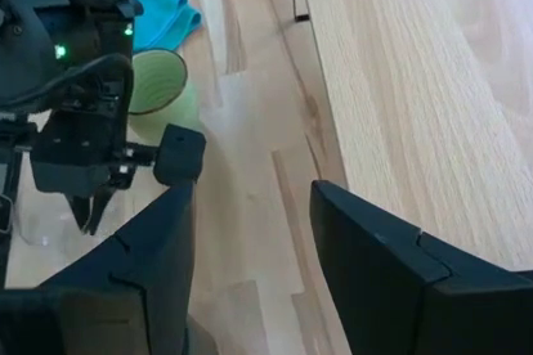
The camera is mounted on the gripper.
### For alignment with the light green mug, is a rightward move of the end effector required? (yes/no)
No

### If the end effector travels 200 millimetres straight along where it's pointed, does it stop short of the light green mug? (yes/no)
Yes

